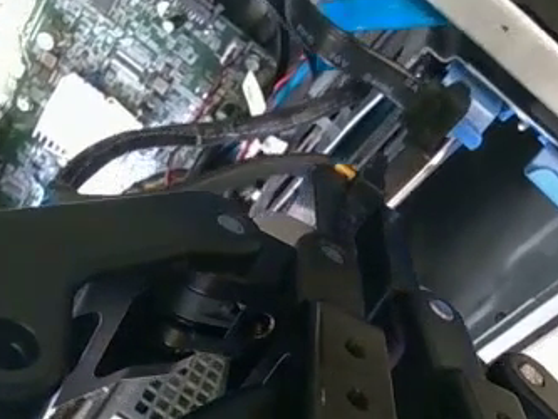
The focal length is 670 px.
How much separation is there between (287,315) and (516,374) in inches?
1.63

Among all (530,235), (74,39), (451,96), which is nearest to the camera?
(451,96)

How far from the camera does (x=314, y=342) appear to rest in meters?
0.089

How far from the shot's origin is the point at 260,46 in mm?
314

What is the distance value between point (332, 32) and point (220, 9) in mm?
181

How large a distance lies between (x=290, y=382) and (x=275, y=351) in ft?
0.046

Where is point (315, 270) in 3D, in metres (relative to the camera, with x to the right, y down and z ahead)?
(0.006, 0.011, 0.114)

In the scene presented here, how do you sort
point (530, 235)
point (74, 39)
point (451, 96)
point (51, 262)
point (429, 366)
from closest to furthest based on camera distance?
point (51, 262) < point (429, 366) < point (451, 96) < point (530, 235) < point (74, 39)

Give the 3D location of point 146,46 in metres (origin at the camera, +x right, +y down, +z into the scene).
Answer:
(-0.063, -0.078, 0.325)

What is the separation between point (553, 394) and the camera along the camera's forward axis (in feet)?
0.357

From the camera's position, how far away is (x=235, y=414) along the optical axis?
0.082 metres

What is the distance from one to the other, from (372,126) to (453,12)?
1.82 inches

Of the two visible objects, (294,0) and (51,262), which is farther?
(294,0)

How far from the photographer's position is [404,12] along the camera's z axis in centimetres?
14.7

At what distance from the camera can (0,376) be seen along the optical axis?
69 mm

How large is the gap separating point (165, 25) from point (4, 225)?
9.61 inches

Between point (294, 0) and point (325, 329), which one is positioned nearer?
point (325, 329)

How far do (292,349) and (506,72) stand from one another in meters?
0.096

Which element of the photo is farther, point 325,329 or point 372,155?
point 372,155

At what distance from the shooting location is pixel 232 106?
32.8 centimetres

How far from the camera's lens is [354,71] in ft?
0.447

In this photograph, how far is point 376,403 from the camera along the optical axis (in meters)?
0.083

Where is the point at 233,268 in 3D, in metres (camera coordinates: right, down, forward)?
(-0.007, 0.010, 0.107)
